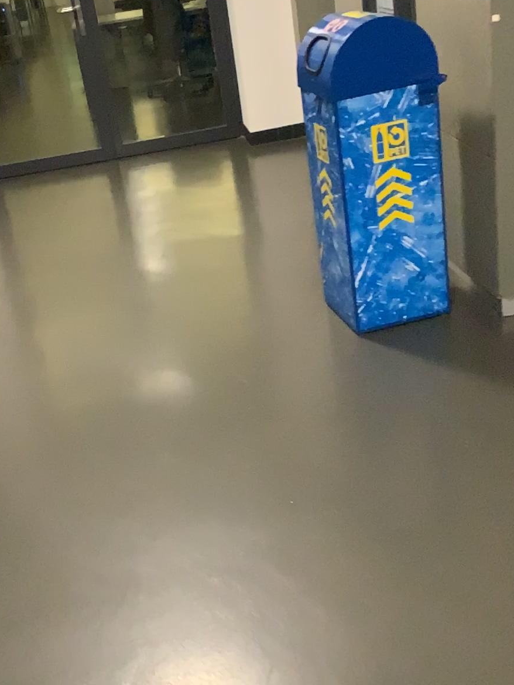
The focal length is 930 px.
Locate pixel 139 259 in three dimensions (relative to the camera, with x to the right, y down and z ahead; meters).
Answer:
(-0.56, -0.40, 4.44)

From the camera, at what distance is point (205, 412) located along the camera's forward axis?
2982mm

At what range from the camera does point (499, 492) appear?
2.41 m

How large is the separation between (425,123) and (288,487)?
55.8 inches

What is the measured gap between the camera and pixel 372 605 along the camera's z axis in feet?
6.85

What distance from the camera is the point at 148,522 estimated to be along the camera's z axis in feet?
8.16

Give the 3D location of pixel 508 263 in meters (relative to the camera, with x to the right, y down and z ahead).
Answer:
(0.88, -0.28, 3.27)

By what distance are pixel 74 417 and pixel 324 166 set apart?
4.06 ft

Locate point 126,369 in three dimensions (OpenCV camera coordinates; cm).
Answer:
(-47, 9, 335)

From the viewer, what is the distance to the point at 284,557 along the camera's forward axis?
228 centimetres

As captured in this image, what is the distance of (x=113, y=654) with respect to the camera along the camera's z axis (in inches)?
80.6

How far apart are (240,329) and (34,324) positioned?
92cm

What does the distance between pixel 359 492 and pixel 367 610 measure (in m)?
0.46

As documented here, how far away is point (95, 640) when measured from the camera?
2.09m

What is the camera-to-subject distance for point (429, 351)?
3.21 m

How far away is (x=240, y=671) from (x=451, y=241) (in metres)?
2.19

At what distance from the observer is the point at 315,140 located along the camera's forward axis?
3.32 meters
